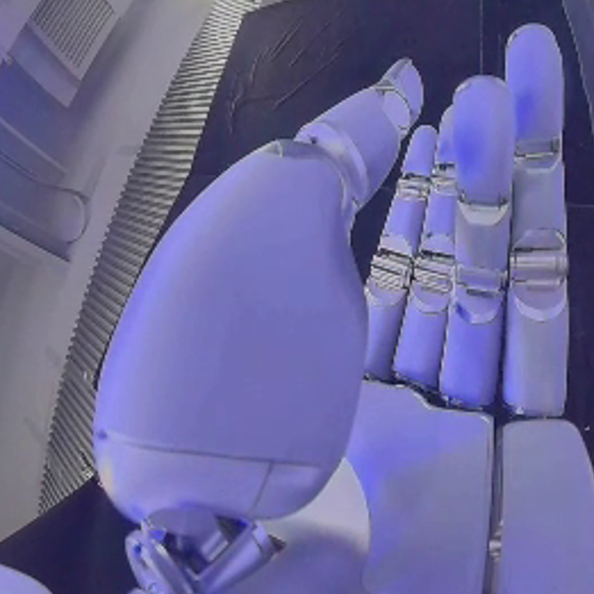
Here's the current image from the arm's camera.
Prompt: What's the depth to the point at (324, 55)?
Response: 965 mm

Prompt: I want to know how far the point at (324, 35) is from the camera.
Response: 988 mm

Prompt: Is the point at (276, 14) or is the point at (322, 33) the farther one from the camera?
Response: the point at (276, 14)

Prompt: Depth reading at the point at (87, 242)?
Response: 1405 mm

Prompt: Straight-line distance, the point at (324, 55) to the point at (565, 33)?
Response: 833 mm

